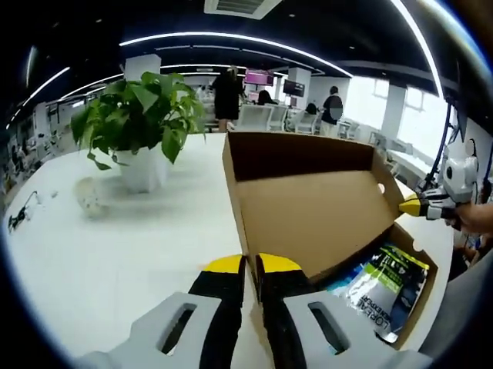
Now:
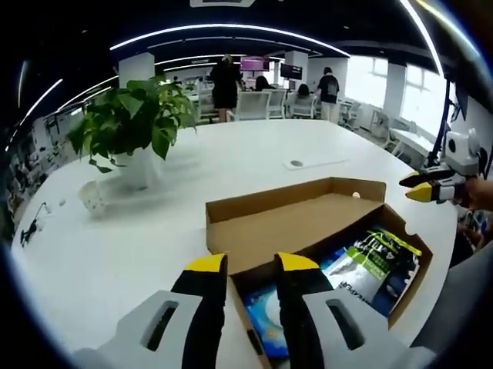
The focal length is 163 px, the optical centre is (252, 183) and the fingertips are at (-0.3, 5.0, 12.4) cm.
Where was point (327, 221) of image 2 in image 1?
[346, 239]
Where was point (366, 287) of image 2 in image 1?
[384, 300]
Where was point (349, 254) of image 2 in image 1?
[366, 271]
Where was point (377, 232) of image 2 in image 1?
[389, 249]
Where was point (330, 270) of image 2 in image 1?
[352, 286]
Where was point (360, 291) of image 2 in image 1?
[379, 304]
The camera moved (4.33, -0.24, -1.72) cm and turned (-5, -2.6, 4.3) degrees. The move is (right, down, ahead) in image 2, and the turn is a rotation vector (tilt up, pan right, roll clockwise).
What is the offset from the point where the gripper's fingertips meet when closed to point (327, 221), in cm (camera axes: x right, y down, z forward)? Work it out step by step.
Match in image 1: (346, 239)
Lens distortion: too large to triangulate
Depth by eye ≈ 22.3 cm
Right of the camera ≈ 11.4 cm
Down from the camera ≈ 5.9 cm
From the fingertips = (right, down, depth) - fingertips = (11.4, 5.9, 22.3) - (-0.3, 5.0, 12.4) = (11.7, 0.9, 9.9) cm
Is that point where the fingertips would close? no
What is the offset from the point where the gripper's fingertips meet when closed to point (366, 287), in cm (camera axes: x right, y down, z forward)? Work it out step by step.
Match in image 1: (384, 300)
Lens distortion: too large to triangulate
Depth by eye ≈ 13.4 cm
Right of the camera ≈ 14.3 cm
Down from the camera ≈ 13.0 cm
From the fingertips = (right, down, depth) - fingertips = (14.3, 13.0, 13.4) - (-0.3, 5.0, 12.4) = (14.6, 8.0, 1.0) cm
Is that point where the fingertips would close? no
